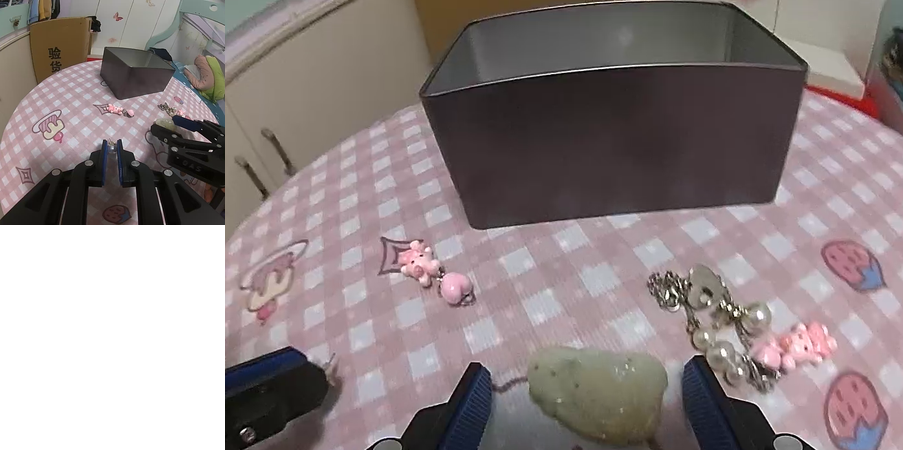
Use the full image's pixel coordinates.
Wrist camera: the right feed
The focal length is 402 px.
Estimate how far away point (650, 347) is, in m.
0.132
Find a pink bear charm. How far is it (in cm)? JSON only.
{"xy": [426, 269], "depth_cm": 15.9}
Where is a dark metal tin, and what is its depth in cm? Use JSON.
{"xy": [617, 156], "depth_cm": 14.6}
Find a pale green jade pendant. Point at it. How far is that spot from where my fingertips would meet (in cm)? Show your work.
Where the fingertips would meet: pixel (586, 385), depth ~ 12.9 cm
Pale green jade pendant: pixel (601, 401), depth ~ 11.5 cm
Forward = object depth - fingertip depth = 11.5 - 12.9 = -1.4 cm
Right of the fingertips ~ 0.4 cm
Down from the fingertips ~ 0.1 cm
Total distance = sqrt(forward**2 + right**2 + down**2) = sqrt((-1.4)**2 + 0.4**2 + 0.1**2) = 1.5 cm
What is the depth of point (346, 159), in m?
0.231
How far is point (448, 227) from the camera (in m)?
0.177
